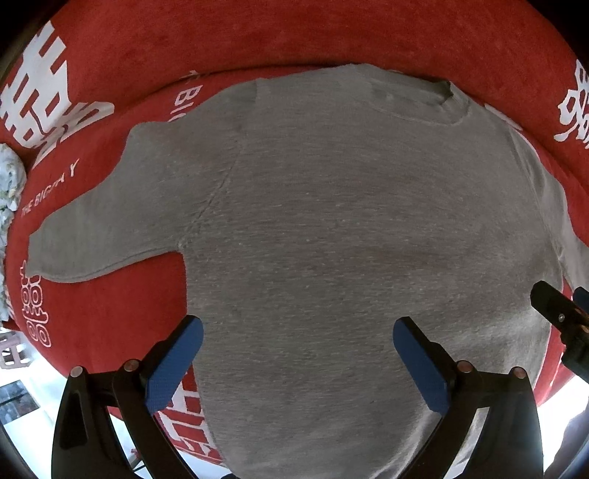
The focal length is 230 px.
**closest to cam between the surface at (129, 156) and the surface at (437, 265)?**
surface at (437, 265)

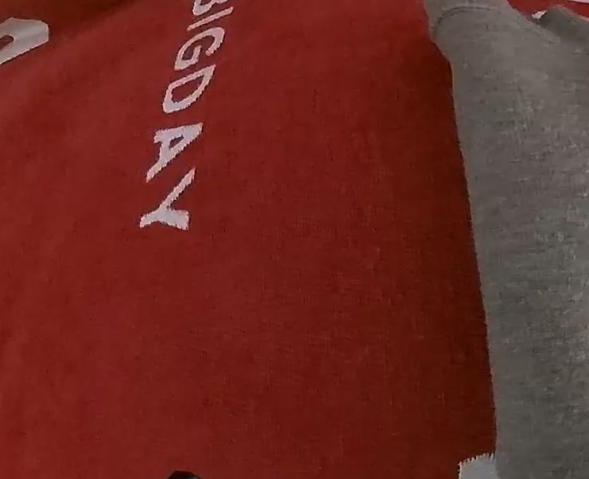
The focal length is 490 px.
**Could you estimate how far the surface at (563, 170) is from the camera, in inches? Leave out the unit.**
6.3

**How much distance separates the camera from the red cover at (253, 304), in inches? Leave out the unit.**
8.8

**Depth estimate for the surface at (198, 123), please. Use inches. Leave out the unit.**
10.7

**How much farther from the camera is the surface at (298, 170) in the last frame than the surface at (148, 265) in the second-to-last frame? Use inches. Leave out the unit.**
2.2

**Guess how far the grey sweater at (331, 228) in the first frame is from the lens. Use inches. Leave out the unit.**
6.6

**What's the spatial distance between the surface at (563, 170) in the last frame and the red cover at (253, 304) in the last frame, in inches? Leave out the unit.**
5.6

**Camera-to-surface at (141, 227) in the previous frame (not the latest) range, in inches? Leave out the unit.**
7.3

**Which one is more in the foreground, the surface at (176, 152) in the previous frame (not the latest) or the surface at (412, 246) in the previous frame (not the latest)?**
surface at (412, 246) in the previous frame (not the latest)

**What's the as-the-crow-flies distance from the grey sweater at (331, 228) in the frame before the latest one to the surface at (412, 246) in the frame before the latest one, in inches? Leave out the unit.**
2.6

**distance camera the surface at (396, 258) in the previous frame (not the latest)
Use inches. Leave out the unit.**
6.3

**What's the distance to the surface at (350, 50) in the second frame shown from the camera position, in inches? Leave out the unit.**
10.1

